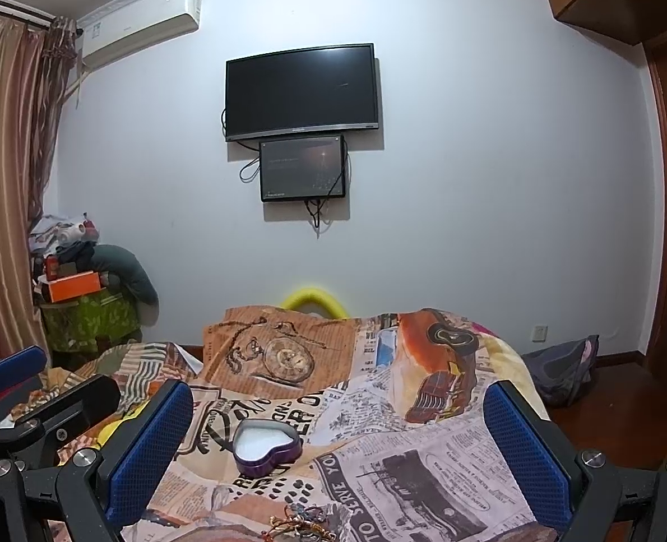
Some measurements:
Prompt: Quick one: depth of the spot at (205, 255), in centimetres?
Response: It's roughly 172.2 centimetres from the lens.

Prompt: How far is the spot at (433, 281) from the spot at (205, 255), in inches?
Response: approx 45.7 inches

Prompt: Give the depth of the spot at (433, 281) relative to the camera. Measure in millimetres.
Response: Close to 1625 millimetres.

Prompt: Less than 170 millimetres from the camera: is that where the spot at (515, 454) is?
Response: yes

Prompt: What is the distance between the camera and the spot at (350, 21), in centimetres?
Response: I'd estimate 142.1 centimetres.

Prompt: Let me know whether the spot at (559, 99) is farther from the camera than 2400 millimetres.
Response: no

